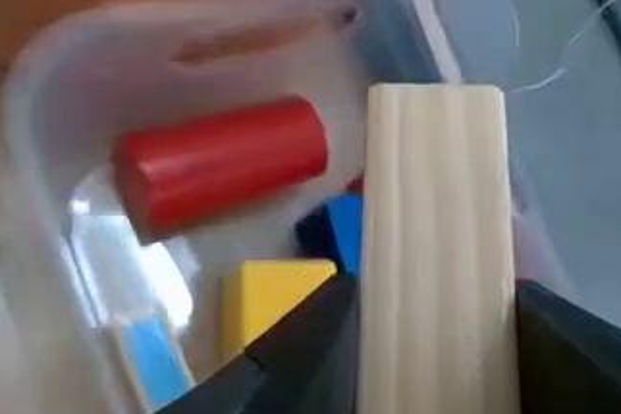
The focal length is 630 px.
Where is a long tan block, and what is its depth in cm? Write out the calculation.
Pixel: (431, 249)
Edge pixels: (361, 311), (513, 311)
Size in the image = 513 - 361 = 152 px
Physical size ≈ 2.3 cm
Distance from the camera = focal length * physical size / size in the image = 630 * 2.3 / 152 = 9.5 cm
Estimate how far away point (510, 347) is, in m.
0.09
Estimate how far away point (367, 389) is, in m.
0.09
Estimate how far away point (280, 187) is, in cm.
20.4
